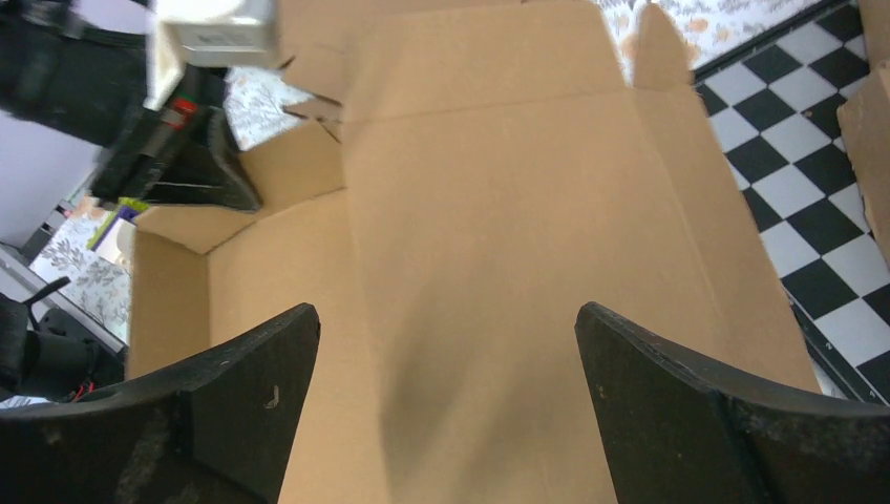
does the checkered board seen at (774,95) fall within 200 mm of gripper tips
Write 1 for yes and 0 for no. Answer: 0
